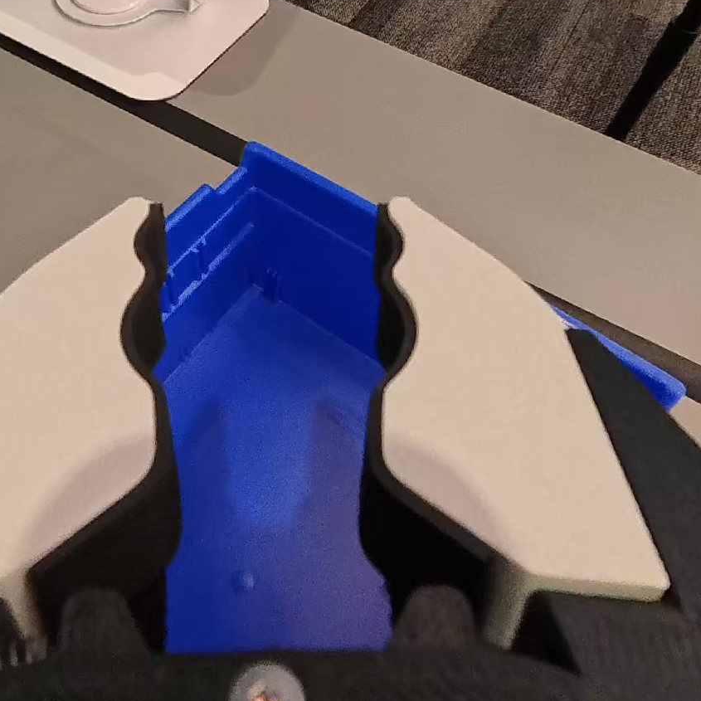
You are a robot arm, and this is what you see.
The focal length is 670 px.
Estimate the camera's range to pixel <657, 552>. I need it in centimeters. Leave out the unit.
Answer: 7.3
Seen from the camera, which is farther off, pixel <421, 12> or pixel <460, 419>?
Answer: pixel <421, 12>
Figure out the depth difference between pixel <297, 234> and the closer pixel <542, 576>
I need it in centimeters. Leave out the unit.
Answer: 26.3
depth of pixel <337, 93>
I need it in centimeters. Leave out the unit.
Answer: 47.5
